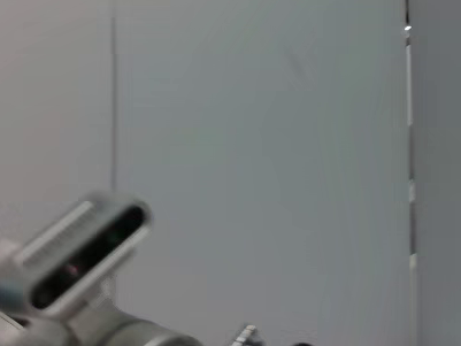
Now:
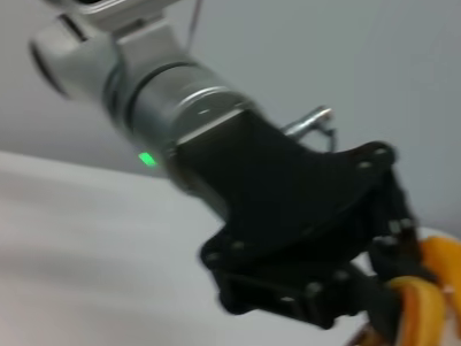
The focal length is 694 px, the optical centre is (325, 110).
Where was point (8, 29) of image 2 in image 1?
out of view
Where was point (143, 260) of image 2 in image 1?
out of view
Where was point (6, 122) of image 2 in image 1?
out of view
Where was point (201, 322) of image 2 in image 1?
out of view
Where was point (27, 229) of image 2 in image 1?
out of view
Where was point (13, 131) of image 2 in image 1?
out of view
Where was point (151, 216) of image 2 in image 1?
out of view
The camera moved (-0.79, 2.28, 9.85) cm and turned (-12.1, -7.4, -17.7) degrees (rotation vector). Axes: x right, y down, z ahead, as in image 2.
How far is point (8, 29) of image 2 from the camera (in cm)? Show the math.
In image 1: out of view, so can't triangulate
Depth by eye ≈ 76.6 cm
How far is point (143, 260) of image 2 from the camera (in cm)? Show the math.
In image 1: out of view, so can't triangulate
Depth by eye ≈ 64.1 cm
